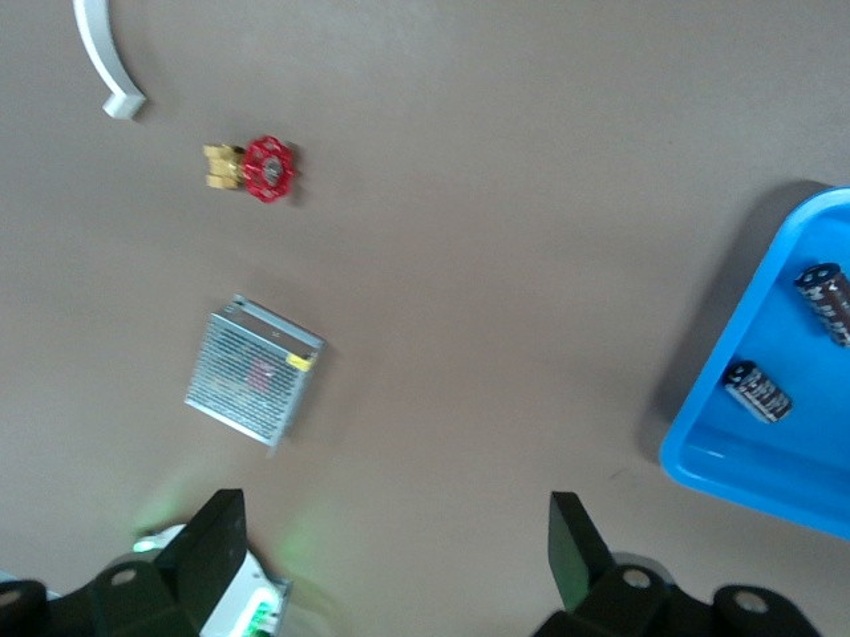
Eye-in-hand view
A stop to keep the capacitors from being dragged toward the gripper should go on which side of the capacitors, left or right, in the camera's view?

left

Which of right or left would make the claim 'the capacitors isn't on the gripper's ___' a lie, judging by the camera view?

right

